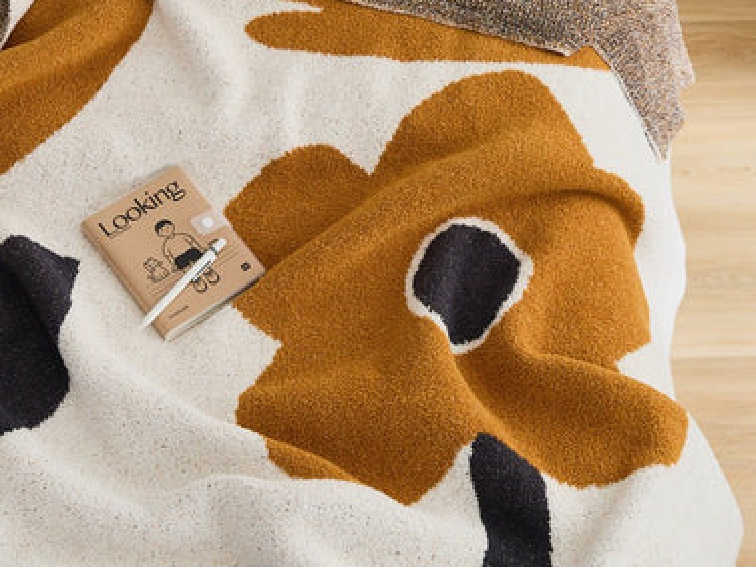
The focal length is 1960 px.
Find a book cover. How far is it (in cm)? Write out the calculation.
Pixel: (171, 250)
Opposite edges: (115, 202), (230, 298)
Apparent size = sqrt((230 - 115)^2 + (298 - 202)^2) = 150 px
Physical size ≈ 19.5 cm
Distance from the camera = focal length * physical size / apparent size = 1960 * 19.5 / 150 = 254.8 cm
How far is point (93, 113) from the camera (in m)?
2.69
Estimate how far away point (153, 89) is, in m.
2.72
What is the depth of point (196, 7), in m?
2.78
